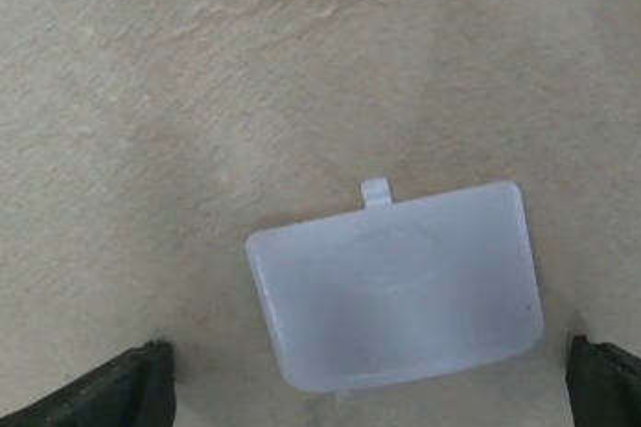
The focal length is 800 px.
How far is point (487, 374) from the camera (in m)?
0.16
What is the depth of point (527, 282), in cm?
14.0
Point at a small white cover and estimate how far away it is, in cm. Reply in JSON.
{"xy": [398, 280], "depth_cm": 14.0}
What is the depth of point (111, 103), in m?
0.13
